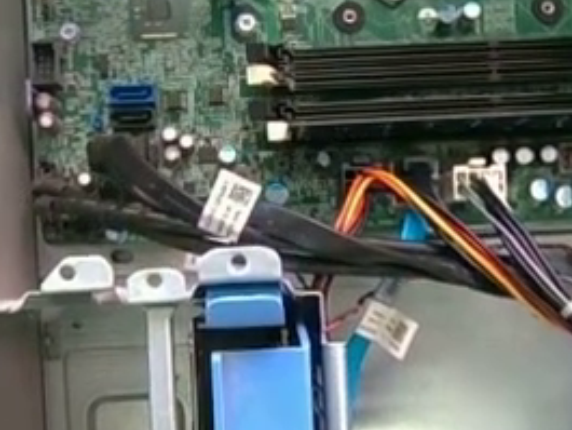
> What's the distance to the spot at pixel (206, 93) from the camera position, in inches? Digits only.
12.8
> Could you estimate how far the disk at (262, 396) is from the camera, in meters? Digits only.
0.179
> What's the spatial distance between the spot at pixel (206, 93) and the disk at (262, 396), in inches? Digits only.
6.7
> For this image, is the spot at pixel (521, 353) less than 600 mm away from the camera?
yes
